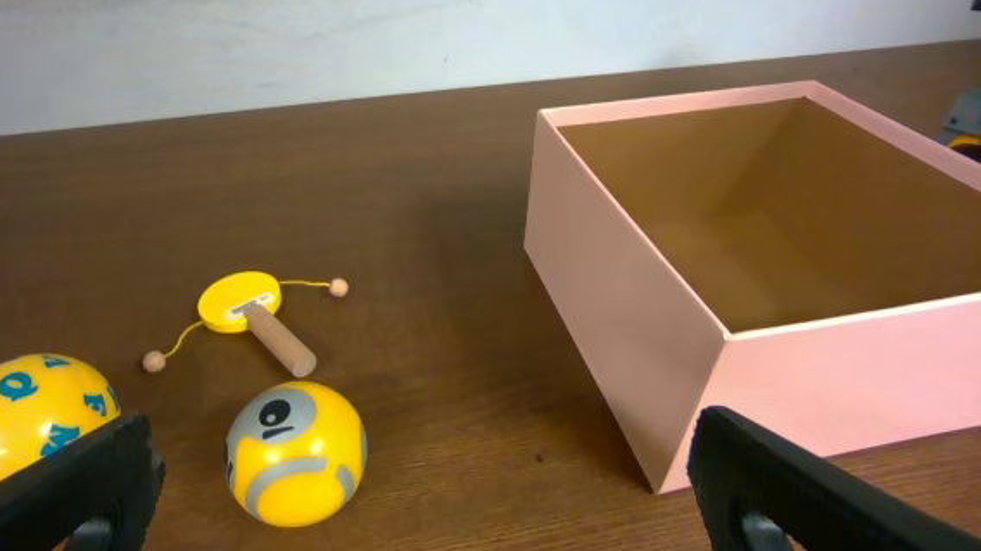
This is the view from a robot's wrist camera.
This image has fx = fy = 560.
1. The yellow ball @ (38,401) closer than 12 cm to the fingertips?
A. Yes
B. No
B
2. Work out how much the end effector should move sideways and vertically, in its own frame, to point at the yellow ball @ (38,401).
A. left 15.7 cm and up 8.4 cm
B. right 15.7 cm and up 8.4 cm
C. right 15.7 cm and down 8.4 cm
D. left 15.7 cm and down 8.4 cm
D
